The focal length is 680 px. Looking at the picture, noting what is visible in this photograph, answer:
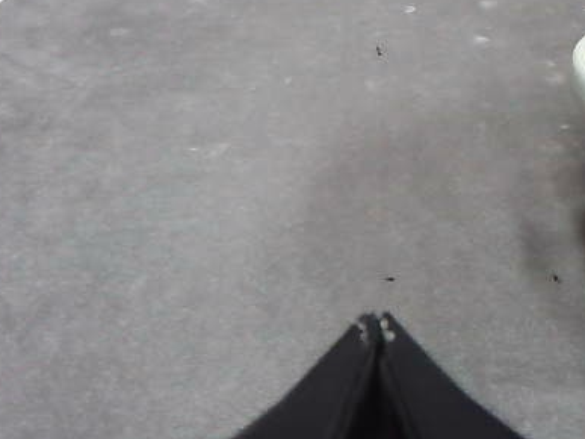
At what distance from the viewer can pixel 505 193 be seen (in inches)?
13.55

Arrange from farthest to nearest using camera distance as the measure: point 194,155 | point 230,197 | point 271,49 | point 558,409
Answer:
point 271,49
point 194,155
point 230,197
point 558,409

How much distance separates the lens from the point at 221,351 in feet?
0.938

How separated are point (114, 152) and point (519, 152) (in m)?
0.236

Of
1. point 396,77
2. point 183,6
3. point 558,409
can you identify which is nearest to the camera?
point 558,409

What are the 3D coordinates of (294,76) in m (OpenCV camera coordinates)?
(0.001, -0.100, 0.478)

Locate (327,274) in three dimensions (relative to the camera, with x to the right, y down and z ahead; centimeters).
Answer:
(1.6, 2.5, 31.4)

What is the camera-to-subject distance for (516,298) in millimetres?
286

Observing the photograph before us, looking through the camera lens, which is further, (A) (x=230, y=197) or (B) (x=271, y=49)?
(B) (x=271, y=49)

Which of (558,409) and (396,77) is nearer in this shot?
(558,409)

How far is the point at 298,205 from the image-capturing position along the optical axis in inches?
14.09

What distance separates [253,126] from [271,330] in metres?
0.172

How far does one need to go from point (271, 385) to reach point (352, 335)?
0.514 feet

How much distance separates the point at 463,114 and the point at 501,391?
0.681 ft

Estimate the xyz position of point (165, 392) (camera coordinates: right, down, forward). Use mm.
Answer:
(-48, 66, 273)

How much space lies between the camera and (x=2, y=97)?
49.7 centimetres

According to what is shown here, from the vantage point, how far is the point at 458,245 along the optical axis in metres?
0.317

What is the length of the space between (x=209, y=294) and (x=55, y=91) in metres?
0.253

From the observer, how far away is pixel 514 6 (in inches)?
21.06

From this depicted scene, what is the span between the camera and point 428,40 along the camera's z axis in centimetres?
50.1

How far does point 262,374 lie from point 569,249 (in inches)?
5.89

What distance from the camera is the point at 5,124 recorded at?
465 mm
